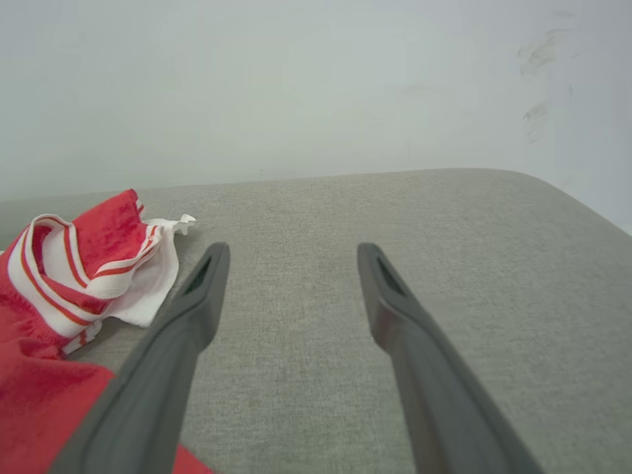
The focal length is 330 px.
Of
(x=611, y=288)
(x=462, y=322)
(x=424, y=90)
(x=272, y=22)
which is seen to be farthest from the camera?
(x=424, y=90)

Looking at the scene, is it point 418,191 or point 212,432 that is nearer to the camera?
point 212,432

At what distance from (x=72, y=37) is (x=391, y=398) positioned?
60.2 centimetres

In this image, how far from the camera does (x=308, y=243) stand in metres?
0.278

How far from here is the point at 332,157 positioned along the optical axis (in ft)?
1.869

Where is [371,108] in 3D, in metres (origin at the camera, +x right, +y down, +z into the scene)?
(0.090, -0.209, 0.532)

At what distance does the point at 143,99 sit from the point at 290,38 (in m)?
0.247

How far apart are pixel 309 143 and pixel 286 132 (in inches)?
1.67

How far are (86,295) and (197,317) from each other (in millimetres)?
150

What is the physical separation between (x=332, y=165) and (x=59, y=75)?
0.459m

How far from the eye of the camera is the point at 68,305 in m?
0.178

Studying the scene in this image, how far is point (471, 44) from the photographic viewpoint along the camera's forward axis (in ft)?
1.628

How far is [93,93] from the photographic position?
469mm

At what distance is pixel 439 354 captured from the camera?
0.071m

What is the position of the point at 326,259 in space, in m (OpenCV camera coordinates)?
(0.008, 0.018, 0.260)

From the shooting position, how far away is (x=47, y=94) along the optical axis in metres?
0.461

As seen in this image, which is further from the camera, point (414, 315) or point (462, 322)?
point (462, 322)

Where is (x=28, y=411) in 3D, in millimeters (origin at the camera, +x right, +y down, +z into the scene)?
(-136, 83, 136)

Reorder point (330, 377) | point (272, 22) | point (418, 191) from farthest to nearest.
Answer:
point (272, 22) > point (418, 191) > point (330, 377)

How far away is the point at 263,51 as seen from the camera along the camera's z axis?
1.535 ft

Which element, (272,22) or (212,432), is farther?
(272,22)

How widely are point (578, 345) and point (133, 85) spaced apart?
23.54 inches

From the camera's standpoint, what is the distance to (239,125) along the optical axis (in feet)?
1.711
